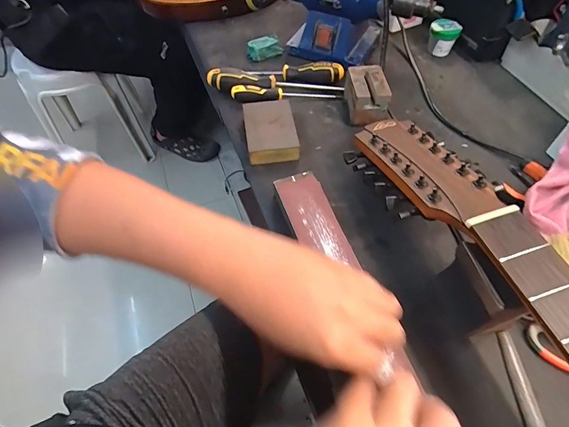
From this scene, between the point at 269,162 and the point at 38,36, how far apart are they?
0.980m

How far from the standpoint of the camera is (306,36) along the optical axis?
610mm

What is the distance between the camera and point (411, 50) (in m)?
0.636

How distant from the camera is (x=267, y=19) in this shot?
2.382 ft

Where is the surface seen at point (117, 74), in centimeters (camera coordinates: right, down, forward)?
(-58.5, -48.6, 122.7)

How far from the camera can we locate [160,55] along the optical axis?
1085 millimetres

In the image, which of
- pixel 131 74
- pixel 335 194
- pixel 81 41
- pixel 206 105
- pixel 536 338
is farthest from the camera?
pixel 206 105

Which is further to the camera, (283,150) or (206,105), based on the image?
(206,105)

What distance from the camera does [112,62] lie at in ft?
3.693

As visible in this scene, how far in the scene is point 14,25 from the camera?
3.139 ft

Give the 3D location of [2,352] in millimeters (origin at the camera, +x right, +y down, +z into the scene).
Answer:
(-980, 480, 1218)

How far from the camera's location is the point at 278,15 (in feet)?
2.411

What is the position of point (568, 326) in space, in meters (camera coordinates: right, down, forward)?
(0.201, 0.079, 0.248)

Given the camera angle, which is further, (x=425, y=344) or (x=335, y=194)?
(x=335, y=194)

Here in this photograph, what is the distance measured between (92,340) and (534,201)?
144.3 centimetres

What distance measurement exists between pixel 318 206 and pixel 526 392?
10.37 inches

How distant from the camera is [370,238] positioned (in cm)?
41.3

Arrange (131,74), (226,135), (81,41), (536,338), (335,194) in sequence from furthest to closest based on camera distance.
(226,135)
(131,74)
(81,41)
(335,194)
(536,338)

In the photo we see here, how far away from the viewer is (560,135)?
468 mm

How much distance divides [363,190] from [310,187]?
0.231 ft

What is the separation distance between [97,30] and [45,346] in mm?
1085

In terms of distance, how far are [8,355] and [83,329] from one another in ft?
0.776

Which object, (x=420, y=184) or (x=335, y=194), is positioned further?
(x=335, y=194)
